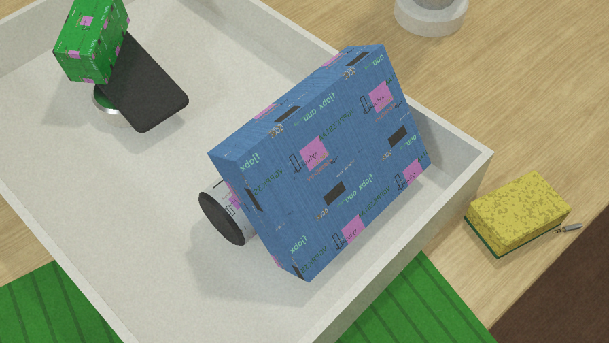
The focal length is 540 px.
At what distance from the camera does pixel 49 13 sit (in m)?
0.76

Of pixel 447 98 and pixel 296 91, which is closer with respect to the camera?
pixel 296 91

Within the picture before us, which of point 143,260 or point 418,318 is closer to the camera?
point 418,318

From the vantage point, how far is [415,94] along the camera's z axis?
28.99 inches

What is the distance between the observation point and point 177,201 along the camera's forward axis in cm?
64.2

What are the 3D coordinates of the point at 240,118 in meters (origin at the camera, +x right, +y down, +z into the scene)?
(-0.084, -0.069, 0.712)

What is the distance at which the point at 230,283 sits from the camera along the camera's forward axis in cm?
58.2

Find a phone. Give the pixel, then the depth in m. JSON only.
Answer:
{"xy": [142, 88], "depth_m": 0.685}

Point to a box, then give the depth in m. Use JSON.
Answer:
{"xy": [324, 159], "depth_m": 0.533}

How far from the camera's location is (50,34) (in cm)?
78.1

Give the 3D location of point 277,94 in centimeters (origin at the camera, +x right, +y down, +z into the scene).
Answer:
(-3.7, -10.5, 73.5)

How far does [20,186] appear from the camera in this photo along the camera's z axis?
0.66m

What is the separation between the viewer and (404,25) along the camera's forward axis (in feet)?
2.63

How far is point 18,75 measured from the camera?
2.511 feet

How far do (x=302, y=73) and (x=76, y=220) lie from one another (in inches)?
13.76

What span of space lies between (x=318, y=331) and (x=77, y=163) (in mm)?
388

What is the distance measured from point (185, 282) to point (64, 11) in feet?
1.49

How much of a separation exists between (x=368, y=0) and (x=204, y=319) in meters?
0.55

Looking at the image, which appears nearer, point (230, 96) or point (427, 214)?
point (427, 214)

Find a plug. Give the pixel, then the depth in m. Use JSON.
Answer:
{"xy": [569, 228], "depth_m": 0.608}
